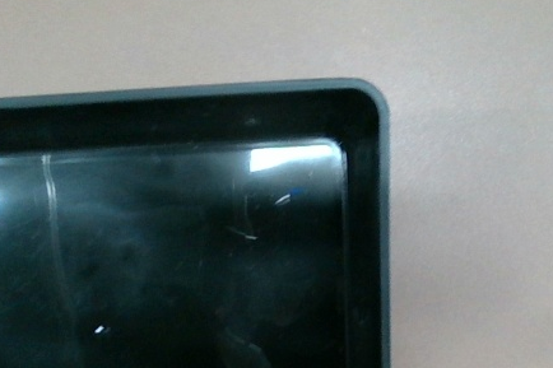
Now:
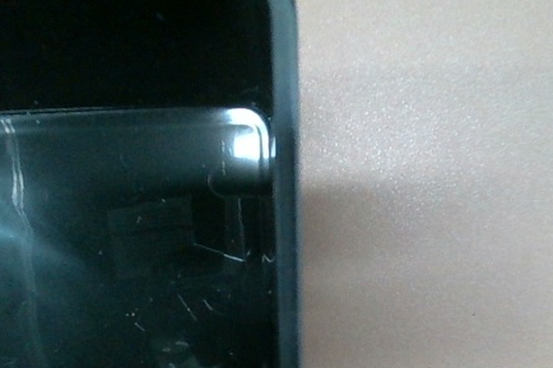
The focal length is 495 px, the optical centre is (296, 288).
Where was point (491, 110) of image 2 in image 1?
[474, 136]
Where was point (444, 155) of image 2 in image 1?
[444, 165]
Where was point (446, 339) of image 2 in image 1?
[445, 283]
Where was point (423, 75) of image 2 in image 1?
[432, 114]
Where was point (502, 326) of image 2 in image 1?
[481, 275]
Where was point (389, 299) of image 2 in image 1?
[408, 257]
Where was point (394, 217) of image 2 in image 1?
[412, 203]
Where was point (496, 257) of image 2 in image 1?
[477, 230]
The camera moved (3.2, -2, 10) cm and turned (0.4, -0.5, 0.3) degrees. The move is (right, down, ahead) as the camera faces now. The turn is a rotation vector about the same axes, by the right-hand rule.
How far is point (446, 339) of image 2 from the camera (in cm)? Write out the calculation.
Match in image 1: (445, 283)
Lens distortion: small
Corrected for the turn = (445, 283) rotated by (-0.4, 0.5, -0.3) degrees = (450, 286)
Disparity in y = 286 - 339 = -53 px
Pixels from centre = 286 - 288 = -2 px
Depth = (focal length * move down - pixels from centre * move ahead) / disparity = (495 * (-2) - (-2) * 10) / (-53) = (-990 - (-20)) / (-53) = -970 / (-53) = 18.3 cm
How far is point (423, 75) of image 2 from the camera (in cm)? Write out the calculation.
Match in image 1: (432, 114)
Lens distortion: small
Corrected for the turn = (432, 114) rotated by (-0.4, 0.5, -0.3) degrees = (435, 117)
Disparity in y = 117 - 75 = 42 px
Pixels from centre = 117 - 288 = -171 px
Depth = (focal length * move down - pixels from centre * move ahead) / disparity = (495 * (-2) - (-171) * 10) / 42 = (-990 - (-1710)) / 42 = 720 / 42 = 17.1 cm
